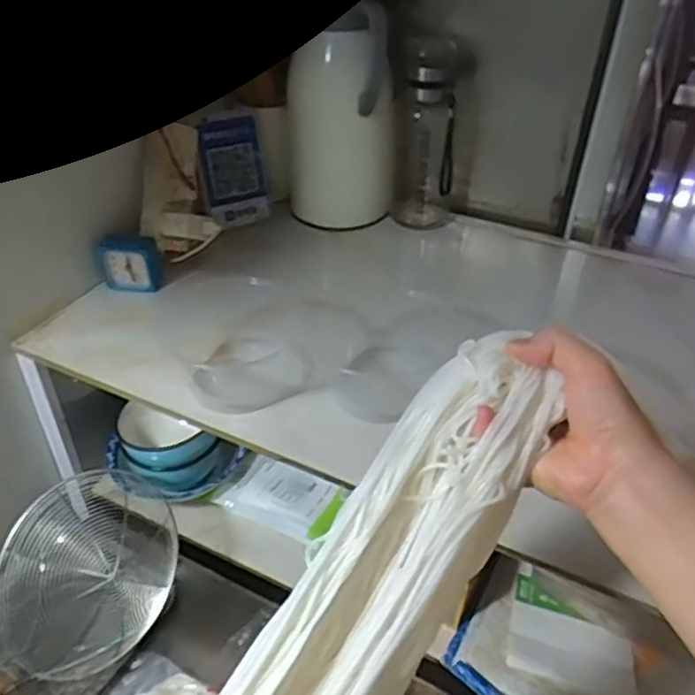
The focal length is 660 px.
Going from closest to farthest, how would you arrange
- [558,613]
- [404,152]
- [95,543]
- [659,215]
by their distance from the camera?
[558,613]
[95,543]
[404,152]
[659,215]

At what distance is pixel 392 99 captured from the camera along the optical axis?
0.822m

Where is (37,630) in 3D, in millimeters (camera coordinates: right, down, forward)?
(-338, 309, 719)

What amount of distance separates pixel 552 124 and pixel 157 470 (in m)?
0.655

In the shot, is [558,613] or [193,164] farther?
[193,164]

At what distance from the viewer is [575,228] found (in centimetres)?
87.4

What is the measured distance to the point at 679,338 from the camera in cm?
78.8

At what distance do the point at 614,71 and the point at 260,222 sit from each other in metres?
0.469

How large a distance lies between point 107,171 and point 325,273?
1.004 feet

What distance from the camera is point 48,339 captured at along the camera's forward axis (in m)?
0.689

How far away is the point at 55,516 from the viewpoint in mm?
757

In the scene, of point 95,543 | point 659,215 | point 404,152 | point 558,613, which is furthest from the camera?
point 659,215

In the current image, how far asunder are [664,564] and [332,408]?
34.6 cm

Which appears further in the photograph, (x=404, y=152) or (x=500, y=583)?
(x=404, y=152)

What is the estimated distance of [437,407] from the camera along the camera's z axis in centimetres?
38.4

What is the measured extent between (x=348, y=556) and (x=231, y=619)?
416 mm

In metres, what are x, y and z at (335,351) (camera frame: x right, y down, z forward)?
(-0.011, 0.004, 0.628)

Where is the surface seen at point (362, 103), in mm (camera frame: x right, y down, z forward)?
(17, -288, 781)

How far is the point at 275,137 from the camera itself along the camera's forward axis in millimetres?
894

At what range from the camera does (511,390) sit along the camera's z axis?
0.378 meters

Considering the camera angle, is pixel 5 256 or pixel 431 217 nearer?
pixel 5 256

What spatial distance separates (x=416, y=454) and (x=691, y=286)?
511mm

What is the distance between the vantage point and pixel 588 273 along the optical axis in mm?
877
